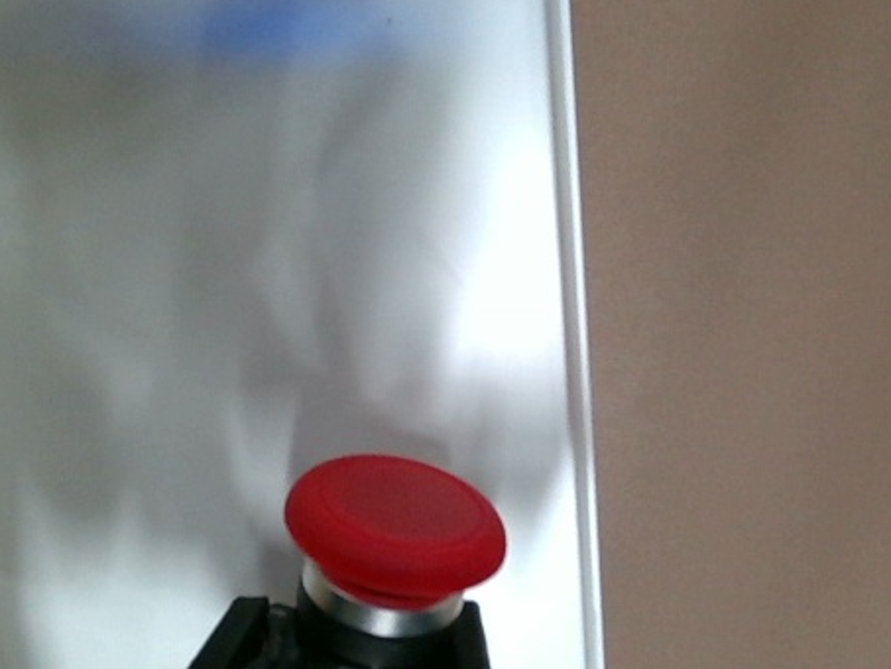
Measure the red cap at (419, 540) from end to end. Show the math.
Physical size: about 3.8 cm
Edge pixels: (290, 497), (497, 566)
Size in pixels = sqrt((497 - 290)^2 + (566 - 497)^2) = 218 px
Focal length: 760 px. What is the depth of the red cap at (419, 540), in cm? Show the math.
Depth = focal length * physical size / size in pixels = 760 * 3.8 / 218 = 13.2 cm
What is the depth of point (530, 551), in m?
0.205
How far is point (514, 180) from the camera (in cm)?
17.3
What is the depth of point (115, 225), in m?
0.167
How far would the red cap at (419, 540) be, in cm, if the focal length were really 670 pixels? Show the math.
Depth = focal length * physical size / size in pixels = 670 * 3.8 / 218 = 11.7 cm
